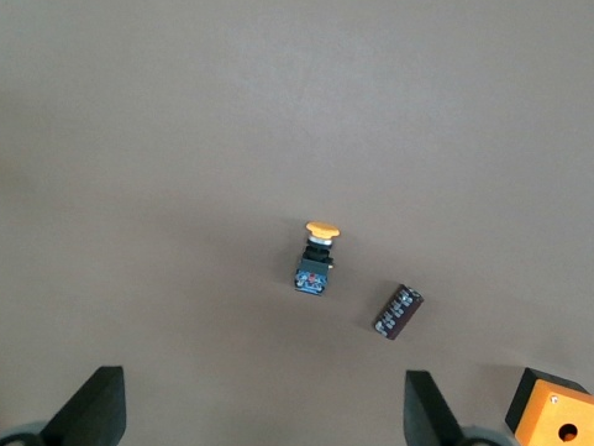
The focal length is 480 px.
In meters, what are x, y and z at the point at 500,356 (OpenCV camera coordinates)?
(0.249, 0.163, 0.584)

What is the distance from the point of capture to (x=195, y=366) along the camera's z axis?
0.60m

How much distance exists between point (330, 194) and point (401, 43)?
19.0 cm

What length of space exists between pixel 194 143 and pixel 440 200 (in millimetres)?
297

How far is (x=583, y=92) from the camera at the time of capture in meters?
0.53

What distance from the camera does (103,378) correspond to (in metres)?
0.14

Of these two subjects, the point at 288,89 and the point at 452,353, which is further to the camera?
the point at 452,353

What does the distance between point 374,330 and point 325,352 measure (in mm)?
67

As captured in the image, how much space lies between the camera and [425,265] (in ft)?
1.88

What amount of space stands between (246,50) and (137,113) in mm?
148

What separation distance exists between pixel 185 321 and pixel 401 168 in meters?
0.32

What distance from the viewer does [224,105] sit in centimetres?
55.4

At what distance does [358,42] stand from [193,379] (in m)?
0.46

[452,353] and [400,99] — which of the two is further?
[452,353]

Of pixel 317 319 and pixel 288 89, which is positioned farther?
pixel 317 319

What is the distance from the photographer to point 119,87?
0.56m

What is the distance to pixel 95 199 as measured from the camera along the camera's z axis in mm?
579

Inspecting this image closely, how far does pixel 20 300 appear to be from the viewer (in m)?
0.60

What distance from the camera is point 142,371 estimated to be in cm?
60.9

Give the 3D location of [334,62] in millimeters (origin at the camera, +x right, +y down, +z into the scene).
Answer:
(42, -184, 541)

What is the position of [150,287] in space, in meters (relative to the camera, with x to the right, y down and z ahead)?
(-0.181, 0.079, 0.592)
